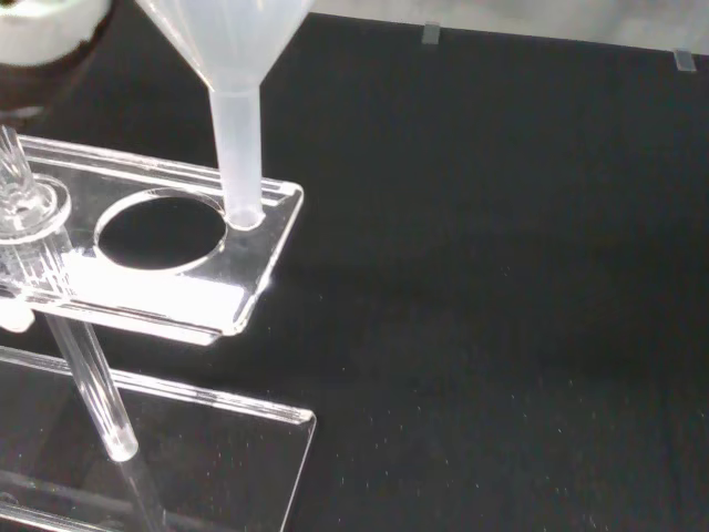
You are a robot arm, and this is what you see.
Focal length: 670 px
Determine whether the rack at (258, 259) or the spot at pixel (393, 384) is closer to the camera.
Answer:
The rack at (258, 259) is the nearer one.
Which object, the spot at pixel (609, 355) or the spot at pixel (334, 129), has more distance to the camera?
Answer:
I think the spot at pixel (334, 129).
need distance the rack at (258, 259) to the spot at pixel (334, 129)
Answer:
About 39.3 centimetres, straight-line.
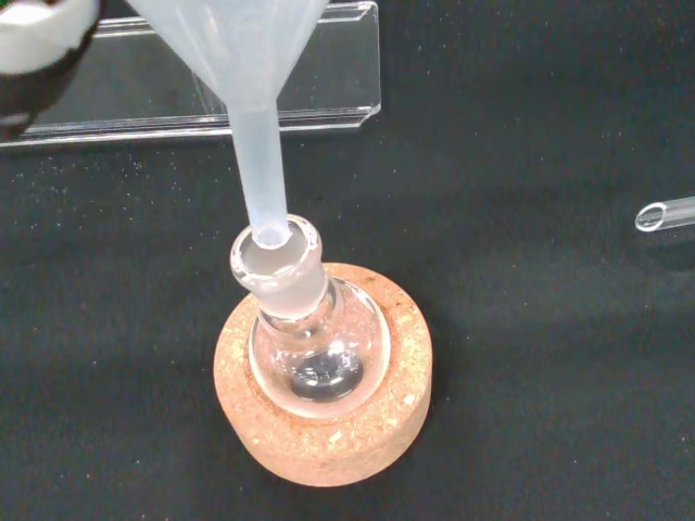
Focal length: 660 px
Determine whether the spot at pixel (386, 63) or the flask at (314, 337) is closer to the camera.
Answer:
The flask at (314, 337) is the nearer one.
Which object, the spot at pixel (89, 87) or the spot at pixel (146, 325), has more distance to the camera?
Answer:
I think the spot at pixel (89, 87).
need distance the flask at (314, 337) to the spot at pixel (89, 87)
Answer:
About 24.9 centimetres, straight-line.
